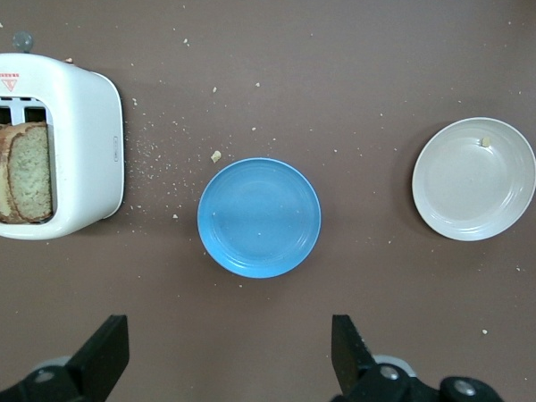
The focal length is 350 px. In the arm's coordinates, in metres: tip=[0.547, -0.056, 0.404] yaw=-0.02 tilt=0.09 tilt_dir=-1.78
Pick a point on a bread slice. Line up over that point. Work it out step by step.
Bread slice: pixel (19, 147)
Going straight down, the gripper lands at: (251, 185)
Gap right in the picture ≈ -0.236 m
Gap up in the picture ≈ 0.075 m
Picture right, in the arm's axes = (cos(yaw), sin(yaw)) = (cos(-0.02), sin(-0.02)) = (1.000, -0.020)
Picture up, in the arm's axes = (-sin(yaw), cos(yaw)) = (0.020, 1.000)
Move = gap right · picture right + gap up · picture up = -0.236 · (1.000, -0.020) + 0.075 · (0.020, 1.000) = (-0.234, 0.080) m
New position = tip + move = (0.547, -0.056) + (-0.234, 0.080) = (0.313, 0.024) m
Length of the move = √((-0.234)² + 0.080²) = 0.247 m
Already lined up (within 0.02 m)? 0.247 ≥ 0.02, so no
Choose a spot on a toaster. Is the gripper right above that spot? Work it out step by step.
Toaster: pixel (11, 88)
Going straight down, the gripper lands at: (251, 185)
Gap right in the picture ≈ -0.270 m
Gap up in the picture ≈ 0.141 m
Picture right, in the arm's axes = (cos(yaw), sin(yaw)) = (cos(-0.02), sin(-0.02)) = (1.000, -0.020)
Picture up, in the arm's axes = (-sin(yaw), cos(yaw)) = (0.020, 1.000)
Move = gap right · picture right + gap up · picture up = -0.270 · (1.000, -0.020) + 0.141 · (0.020, 1.000) = (-0.267, 0.146) m
New position = tip + move = (0.547, -0.056) + (-0.267, 0.146) = (0.280, 0.090) m
Length of the move = √((-0.267)² + 0.146²) = 0.304 m
Lined up (within 0.02 m)? 0.304 ≥ 0.02, so no
